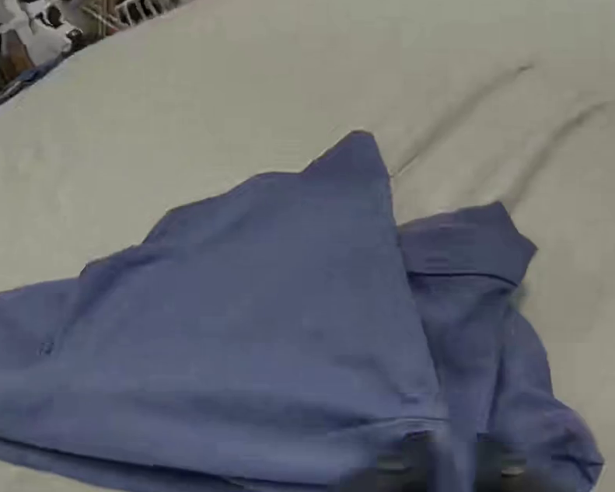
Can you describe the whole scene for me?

A crumpled blue garment, probably a shirt, is spread over a pale, wrinkled surface. Dark, blurry gripper tips show at the bottom edge, and there's some clutter in the top left corner.

Could you tell me how far apart the point at <110, 341> and the blue shirt at <207, 333> really are?

8.2 cm

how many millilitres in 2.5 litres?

2.5 litres is 2500 millilitres.

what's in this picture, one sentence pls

It shows a rumpled piece of blue clothing on a light-coloured surface, seen from just above a gripper.

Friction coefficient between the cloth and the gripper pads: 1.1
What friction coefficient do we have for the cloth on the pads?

The friction coefficient is 1.1.

